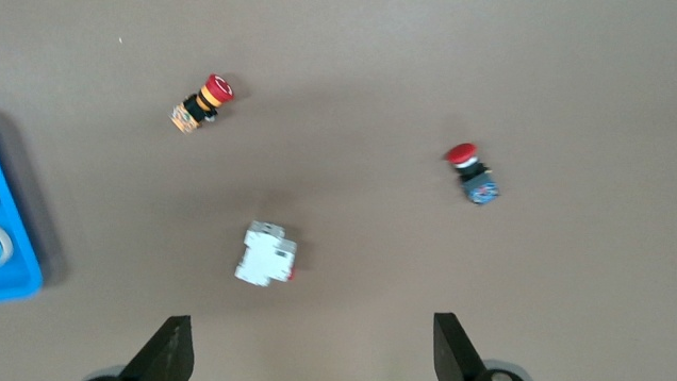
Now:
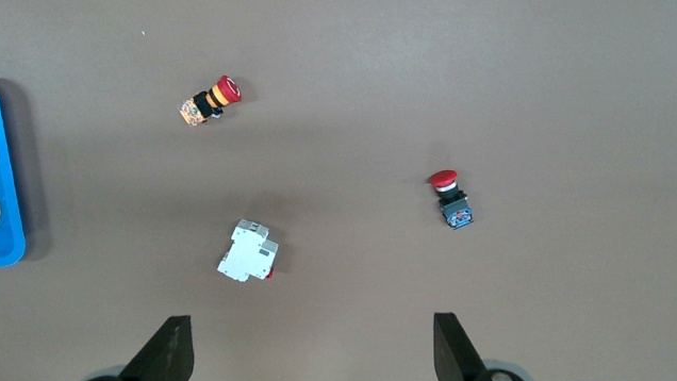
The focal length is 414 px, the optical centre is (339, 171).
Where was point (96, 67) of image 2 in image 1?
[78, 84]
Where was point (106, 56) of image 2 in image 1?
[87, 71]
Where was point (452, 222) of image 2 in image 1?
[476, 199]
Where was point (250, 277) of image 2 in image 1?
[270, 279]
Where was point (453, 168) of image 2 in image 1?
[471, 141]
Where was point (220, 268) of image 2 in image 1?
[238, 274]
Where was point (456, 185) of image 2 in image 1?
[475, 159]
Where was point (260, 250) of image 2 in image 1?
[276, 252]
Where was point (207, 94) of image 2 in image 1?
[196, 96]
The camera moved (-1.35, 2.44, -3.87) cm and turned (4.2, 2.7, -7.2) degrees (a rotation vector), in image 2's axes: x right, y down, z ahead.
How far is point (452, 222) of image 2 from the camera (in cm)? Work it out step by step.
Match in image 1: (476, 199)
Lens distortion: small
Without the rotation = (476, 199) rotated by (-4.2, -2.7, 7.2) degrees = (449, 245)
Shift in y = 245 - 222 = 23 px
Pixels from centre = 245 - 171 = 74 px
Depth = (focal length · move down - pixels from centre · move ahead) / shift = (414 · 2.44 - 74 · (-3.87)) / 23 = (1010.16 - (-286.38)) / 23 = 1296.54 / 23 = 56.4 cm
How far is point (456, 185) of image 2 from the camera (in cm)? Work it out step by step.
Match in image 1: (475, 159)
Lens distortion: small
Without the rotation = (475, 159) rotated by (-4.2, -2.7, 7.2) degrees = (453, 205)
Shift in y = 205 - 185 = 20 px
Pixels from centre = 205 - 171 = 34 px
Depth = (focal length · move down - pixels from centre · move ahead) / shift = (414 · 2.44 - 34 · (-3.87)) / 20 = (1010.16 - (-131.58)) / 20 = 1141.74 / 20 = 57.1 cm
